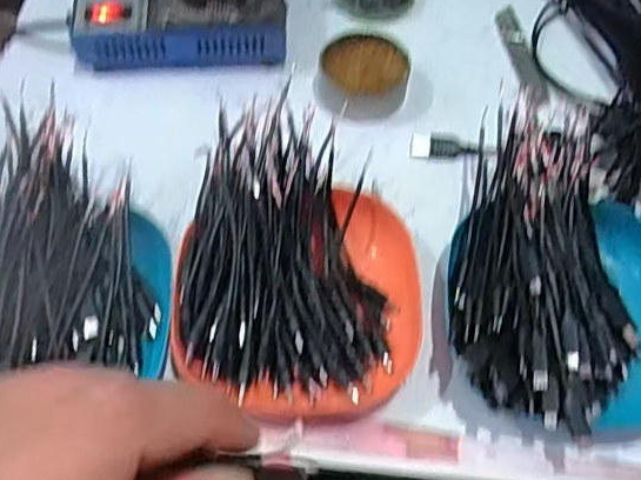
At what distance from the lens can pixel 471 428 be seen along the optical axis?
1.227ft

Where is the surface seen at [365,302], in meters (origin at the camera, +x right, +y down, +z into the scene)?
(0.026, 0.037, 0.394)

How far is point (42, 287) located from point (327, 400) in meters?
0.171

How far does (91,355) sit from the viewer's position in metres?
0.376

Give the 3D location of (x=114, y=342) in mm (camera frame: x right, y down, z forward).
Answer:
(-117, 58, 380)

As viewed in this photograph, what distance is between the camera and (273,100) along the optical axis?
0.411 meters

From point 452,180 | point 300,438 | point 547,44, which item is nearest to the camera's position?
point 300,438

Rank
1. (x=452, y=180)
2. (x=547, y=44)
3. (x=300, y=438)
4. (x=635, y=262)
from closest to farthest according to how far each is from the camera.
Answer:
(x=300, y=438)
(x=635, y=262)
(x=452, y=180)
(x=547, y=44)

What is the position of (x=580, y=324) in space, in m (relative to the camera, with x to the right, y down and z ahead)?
(0.142, 0.046, 0.365)

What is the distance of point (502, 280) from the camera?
374 mm

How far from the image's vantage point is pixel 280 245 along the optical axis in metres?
0.394

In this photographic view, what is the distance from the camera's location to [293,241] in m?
0.398

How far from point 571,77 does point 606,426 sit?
0.257 m

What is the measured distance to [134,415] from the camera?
0.137 metres

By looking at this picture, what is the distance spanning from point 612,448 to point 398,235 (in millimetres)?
168

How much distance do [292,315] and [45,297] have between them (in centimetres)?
13.8

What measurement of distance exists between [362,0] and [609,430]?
36.5 cm

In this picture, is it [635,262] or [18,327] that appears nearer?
[18,327]

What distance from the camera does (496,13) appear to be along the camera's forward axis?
53.2 centimetres

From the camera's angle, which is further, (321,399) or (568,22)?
(568,22)

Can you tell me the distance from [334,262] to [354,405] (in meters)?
0.084

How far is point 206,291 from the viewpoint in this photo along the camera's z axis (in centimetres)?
37.5

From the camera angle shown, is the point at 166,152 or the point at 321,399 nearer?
the point at 321,399
